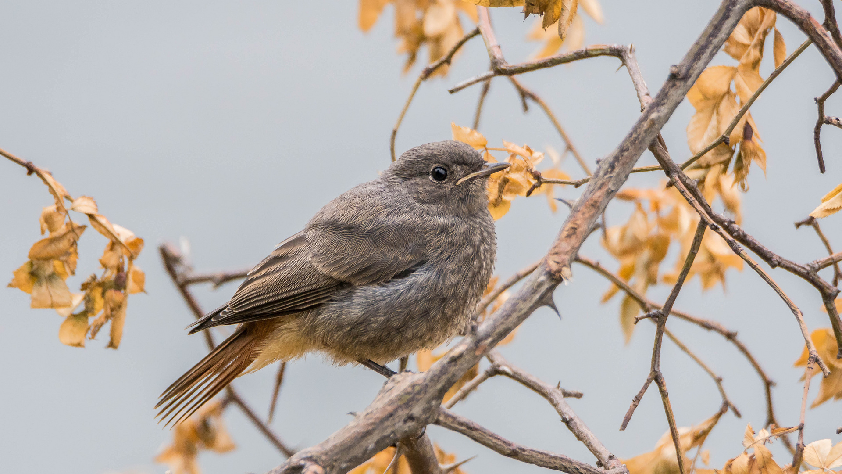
Along the viewing direction, how far away is pixel (258,298)?
A: 13.2 in
B: 3.1 in
C: 6.4 in
A

Between pixel (688,71) and pixel (354,312), which is at greater depth?
A: pixel (354,312)
B: pixel (688,71)
A

How far off is the gray bird from whoever took this picture?
A: 13.6 in
B: 7.5 in
C: 24.4 in
D: 43.9 in
A

Estimate the distance that separates pixel (444,245) and the gray bird near (360,275).
A: 1.2 in
B: 2.2 in
A

What's the range from the camera to pixel (444,245)?
A: 7.3 in
B: 25.8 in
C: 3.8 in
D: 13.7 in
D

Tell me the distance between pixel (354,312) and pixel (258,298).
A: 1.3 in
B: 0.8 in
A

